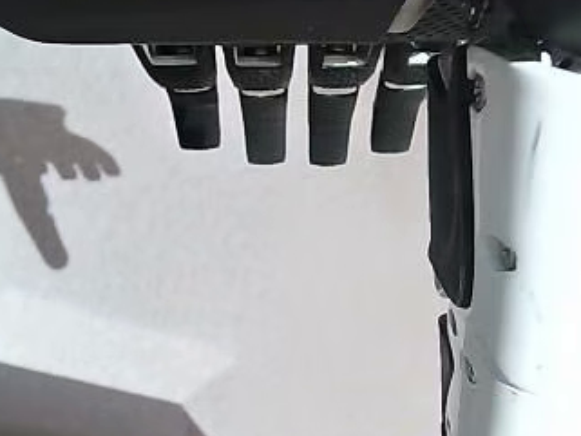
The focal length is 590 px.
I'm checking: the surface at (417, 219) further than 2 m from the camera? (yes/no)

No.

I'm checking: the surface at (116, 317) further than 1.3 m from the camera? (yes/no)

No.

I'm checking: the surface at (205, 239) further than 0.9 m from the camera? (yes/no)

No.

I'm checking: the surface at (125, 313) further than 0.4 m from the camera? (yes/no)

Yes.

I'm checking: the surface at (248, 245) further than 0.5 m from the camera? (yes/no)

Yes.

I'm checking: the surface at (397, 241) further than 0.5 m from the camera? (yes/no)

Yes.

